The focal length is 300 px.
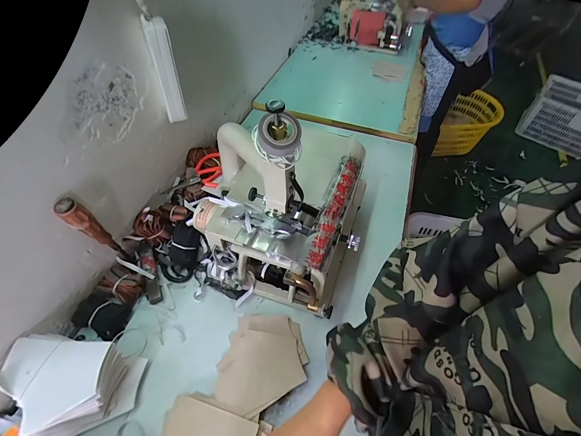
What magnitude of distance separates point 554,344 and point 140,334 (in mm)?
594

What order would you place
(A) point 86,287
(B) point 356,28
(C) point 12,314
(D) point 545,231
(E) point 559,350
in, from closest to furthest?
(E) point 559,350 → (D) point 545,231 → (C) point 12,314 → (A) point 86,287 → (B) point 356,28

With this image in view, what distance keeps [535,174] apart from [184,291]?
100.16 inches

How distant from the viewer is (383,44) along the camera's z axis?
50.56 inches

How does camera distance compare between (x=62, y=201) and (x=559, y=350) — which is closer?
(x=559, y=350)

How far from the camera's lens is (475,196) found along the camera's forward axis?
1.800 metres

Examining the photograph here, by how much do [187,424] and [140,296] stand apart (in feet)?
0.808

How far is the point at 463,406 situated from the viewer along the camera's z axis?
0.247 meters

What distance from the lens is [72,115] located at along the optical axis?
1.486 feet

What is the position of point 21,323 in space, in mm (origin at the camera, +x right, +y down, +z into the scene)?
(-405, 159, 484)

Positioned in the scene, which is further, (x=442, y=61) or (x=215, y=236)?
(x=442, y=61)

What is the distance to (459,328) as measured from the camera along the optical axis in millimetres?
259

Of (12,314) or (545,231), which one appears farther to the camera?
(12,314)

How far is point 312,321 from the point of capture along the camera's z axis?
0.565 m

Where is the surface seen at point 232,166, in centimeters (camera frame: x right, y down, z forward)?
(-11.5, -10.5, 59.7)

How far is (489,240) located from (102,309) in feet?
2.009

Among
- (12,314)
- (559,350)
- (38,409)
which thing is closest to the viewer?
(559,350)

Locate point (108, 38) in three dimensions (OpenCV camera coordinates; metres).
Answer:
(-0.305, -0.303, 0.507)

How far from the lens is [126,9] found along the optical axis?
0.482m

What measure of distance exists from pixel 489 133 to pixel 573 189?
2.273 m

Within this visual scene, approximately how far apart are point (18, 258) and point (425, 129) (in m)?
1.366

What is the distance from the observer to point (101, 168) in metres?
0.527

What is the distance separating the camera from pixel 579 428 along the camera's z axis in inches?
6.44
